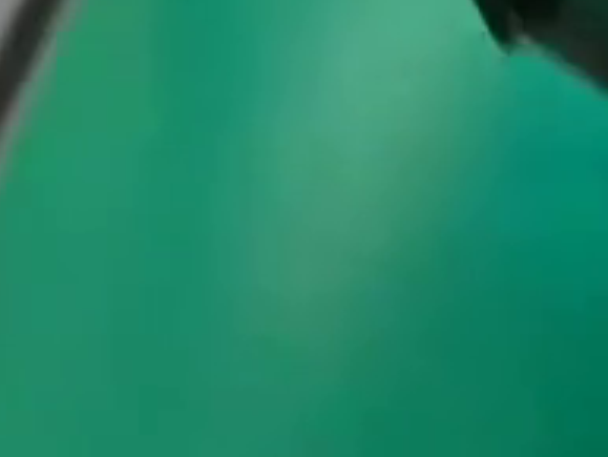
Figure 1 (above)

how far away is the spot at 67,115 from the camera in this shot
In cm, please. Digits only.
50.7
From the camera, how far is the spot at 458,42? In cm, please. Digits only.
55.5
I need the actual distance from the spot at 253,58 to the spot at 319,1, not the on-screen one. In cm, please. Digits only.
5.2
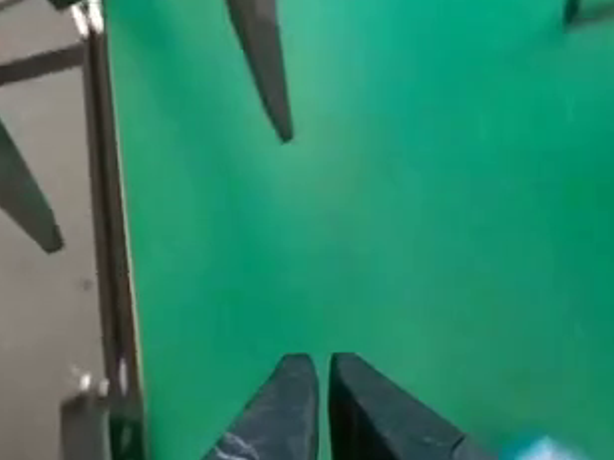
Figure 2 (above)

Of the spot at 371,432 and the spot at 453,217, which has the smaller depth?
spot at 371,432
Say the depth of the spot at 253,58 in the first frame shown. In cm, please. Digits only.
53.5
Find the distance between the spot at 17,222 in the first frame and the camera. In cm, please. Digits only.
47.9
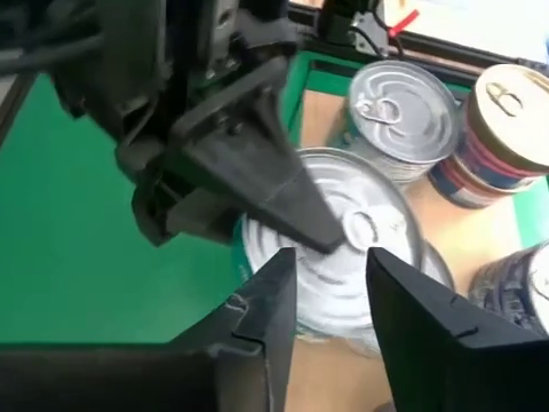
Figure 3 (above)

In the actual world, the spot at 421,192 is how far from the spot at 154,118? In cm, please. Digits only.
22.8
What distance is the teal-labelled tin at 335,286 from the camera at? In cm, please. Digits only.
16.2
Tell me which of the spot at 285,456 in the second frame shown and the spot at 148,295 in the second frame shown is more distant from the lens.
spot at 148,295 in the second frame shown
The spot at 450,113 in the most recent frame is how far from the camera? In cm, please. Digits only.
26.0
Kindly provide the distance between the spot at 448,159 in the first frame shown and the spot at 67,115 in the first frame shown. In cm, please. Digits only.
18.2
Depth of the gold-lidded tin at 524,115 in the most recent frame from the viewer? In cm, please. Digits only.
24.2
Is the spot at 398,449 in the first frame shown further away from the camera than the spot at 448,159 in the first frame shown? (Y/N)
N
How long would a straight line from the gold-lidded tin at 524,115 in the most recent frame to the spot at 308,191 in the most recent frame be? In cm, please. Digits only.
18.6
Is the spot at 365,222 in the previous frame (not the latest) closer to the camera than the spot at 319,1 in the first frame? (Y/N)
Y
